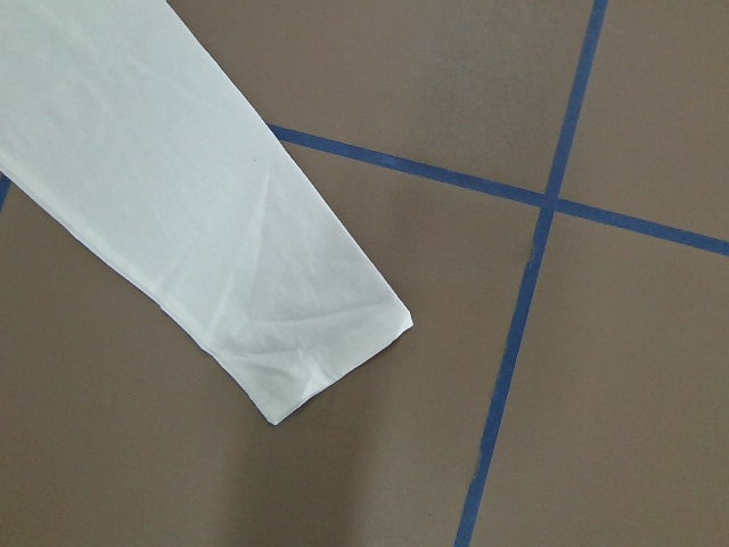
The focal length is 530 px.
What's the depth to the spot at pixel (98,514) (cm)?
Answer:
Approx. 37.4cm
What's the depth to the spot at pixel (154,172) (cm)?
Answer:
Approx. 39.9cm
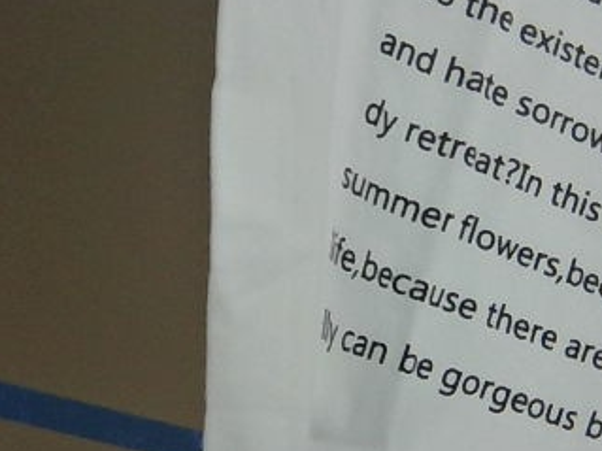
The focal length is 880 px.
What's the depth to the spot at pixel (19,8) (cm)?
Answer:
Approx. 23.7cm
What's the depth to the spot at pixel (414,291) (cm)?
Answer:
Approx. 27.1cm
